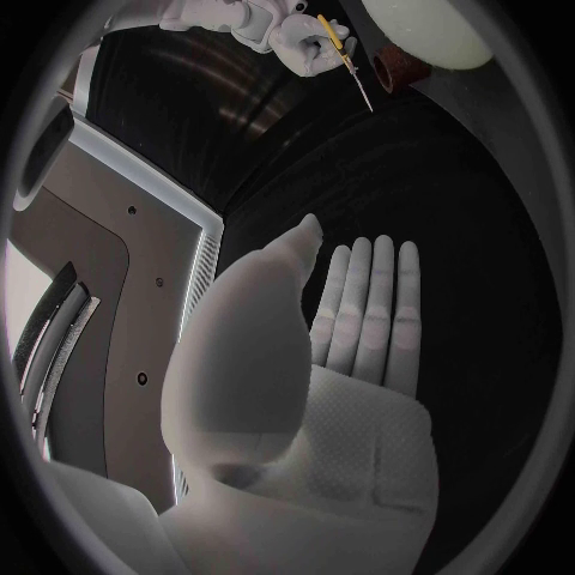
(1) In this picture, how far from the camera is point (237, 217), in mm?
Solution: 1423
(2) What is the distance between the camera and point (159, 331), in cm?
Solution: 102.0
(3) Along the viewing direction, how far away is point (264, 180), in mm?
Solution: 1226
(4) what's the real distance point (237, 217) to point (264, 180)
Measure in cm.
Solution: 38.5
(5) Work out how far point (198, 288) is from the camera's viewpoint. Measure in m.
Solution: 1.314
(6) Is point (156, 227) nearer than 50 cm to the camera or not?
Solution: no
